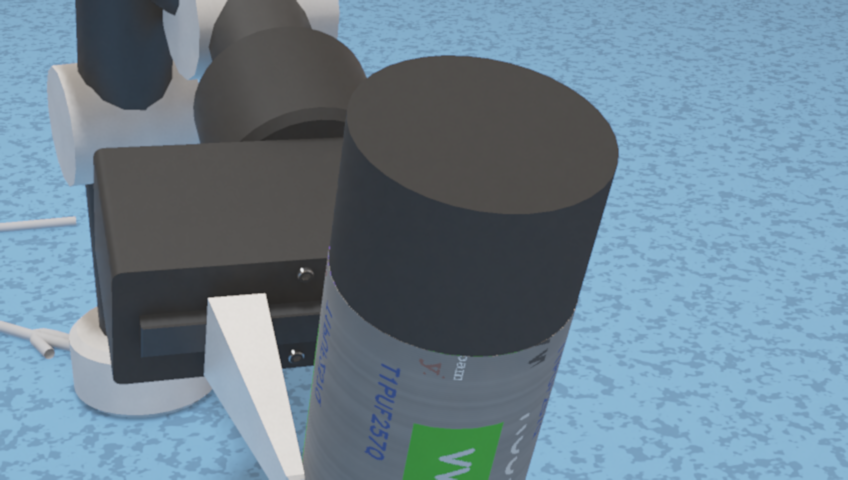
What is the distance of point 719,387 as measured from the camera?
655 millimetres

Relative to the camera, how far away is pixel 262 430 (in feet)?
1.145

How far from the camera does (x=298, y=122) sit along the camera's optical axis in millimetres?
423

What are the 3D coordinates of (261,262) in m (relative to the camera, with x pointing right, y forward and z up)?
(-0.048, 0.376, -0.007)

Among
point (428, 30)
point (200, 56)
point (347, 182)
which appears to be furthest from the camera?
point (428, 30)

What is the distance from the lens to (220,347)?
1.213 ft

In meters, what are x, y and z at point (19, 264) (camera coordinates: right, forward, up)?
(-0.245, 0.777, -0.015)

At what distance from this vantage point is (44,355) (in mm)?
674

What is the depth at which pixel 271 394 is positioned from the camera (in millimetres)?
354

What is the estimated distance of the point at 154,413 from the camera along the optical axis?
61.7cm

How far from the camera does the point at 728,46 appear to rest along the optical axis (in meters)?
1.253

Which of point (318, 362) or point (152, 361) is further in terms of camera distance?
point (152, 361)

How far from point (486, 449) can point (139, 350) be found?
130 mm

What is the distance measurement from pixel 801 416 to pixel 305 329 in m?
0.332

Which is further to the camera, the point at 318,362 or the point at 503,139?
the point at 318,362

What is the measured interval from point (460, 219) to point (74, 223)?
24.25 inches

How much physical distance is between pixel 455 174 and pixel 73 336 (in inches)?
16.01

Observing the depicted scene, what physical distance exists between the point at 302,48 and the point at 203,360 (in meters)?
0.122

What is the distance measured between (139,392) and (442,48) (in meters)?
0.689

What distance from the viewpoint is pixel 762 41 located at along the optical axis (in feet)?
4.173

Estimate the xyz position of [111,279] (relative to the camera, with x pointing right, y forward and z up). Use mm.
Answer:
(-89, 366, -11)

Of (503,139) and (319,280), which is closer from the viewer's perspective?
(503,139)

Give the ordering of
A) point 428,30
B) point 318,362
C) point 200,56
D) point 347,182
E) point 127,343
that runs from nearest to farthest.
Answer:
point 347,182 < point 318,362 < point 127,343 < point 200,56 < point 428,30
